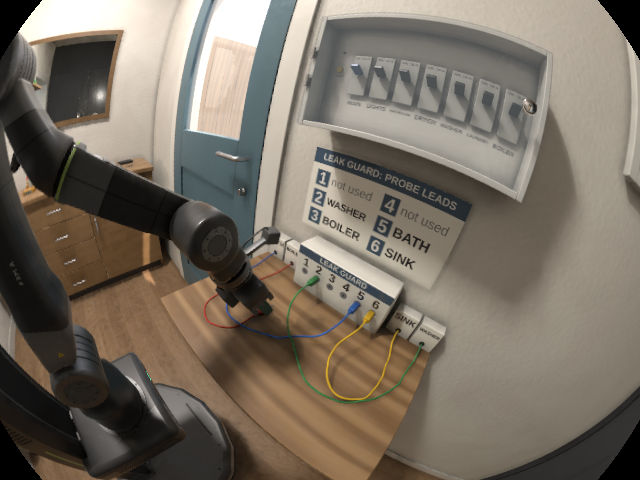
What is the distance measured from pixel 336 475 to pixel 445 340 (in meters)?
0.38

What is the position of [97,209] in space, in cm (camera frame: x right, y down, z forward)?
(-25.1, -3.4, 15.7)

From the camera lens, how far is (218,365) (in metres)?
0.32

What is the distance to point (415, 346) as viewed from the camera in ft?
1.47

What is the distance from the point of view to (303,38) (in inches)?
15.63

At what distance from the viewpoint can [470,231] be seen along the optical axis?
0.35 metres

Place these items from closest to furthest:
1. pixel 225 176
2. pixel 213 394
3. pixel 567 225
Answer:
pixel 567 225
pixel 225 176
pixel 213 394

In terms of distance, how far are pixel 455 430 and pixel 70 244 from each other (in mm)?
2185

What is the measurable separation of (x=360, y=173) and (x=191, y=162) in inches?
34.05

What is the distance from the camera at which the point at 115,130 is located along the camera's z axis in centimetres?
100.0

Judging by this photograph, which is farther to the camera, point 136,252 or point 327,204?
point 136,252

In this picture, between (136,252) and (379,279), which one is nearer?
(379,279)

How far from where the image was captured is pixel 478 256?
0.35 m

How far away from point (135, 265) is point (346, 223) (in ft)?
5.49

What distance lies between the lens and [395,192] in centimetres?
41.6

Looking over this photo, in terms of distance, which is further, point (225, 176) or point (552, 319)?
point (225, 176)

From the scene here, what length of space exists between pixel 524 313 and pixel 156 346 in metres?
1.60

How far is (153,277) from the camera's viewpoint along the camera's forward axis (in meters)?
1.38

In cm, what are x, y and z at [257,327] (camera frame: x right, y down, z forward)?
(-12.9, 18.1, 42.0)

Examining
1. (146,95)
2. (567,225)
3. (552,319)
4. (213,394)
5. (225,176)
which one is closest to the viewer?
(567,225)

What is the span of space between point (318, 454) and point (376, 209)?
46.5 centimetres

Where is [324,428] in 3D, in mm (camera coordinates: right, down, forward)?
(7, 300, 263)

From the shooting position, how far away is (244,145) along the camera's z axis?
0.63m
